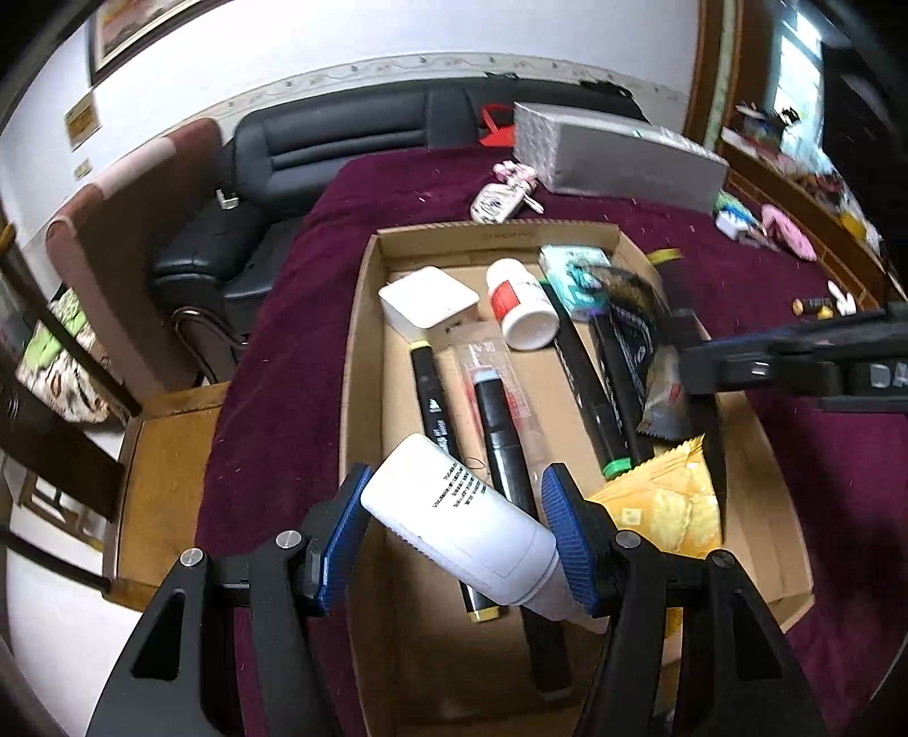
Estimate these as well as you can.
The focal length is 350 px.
[request] A laser rangefinder at the camera fires one pulse that strikes both the red-labelled bottle seen at (x=520, y=309) and the yellow packet seen at (x=664, y=511). Does the reflection off the red-labelled bottle seen at (x=520, y=309) come back earlier?
Options: no | yes
[reply] no
[request] If the wooden chair seen at (x=165, y=471) were mistakenly moved to exactly where the red-labelled bottle seen at (x=520, y=309) is, would it shift to the right or left?
Options: left | right
[reply] right
[request] If a flash went off at the camera, which object would its light reach last, the red-labelled bottle seen at (x=520, y=309) or the white plastic bottle seen at (x=471, y=539)?
Options: the red-labelled bottle | the white plastic bottle
[reply] the red-labelled bottle
[request] Stitching this image onto the left end of a panorama, would the yellow packet seen at (x=664, y=511) sit nearer the stitch line than the far edge?
Options: no | yes
[reply] yes
[request] Which direction of camera yaw, left or right, would take the wooden chair seen at (x=165, y=471) farther from the middle of the image?
Options: left | right
[reply] right
[request] In a mirrored copy of the camera image, which side of the white plastic bottle seen at (x=471, y=539) would the yellow packet seen at (x=664, y=511) appear on: right or left?
Options: right | left
[reply] left
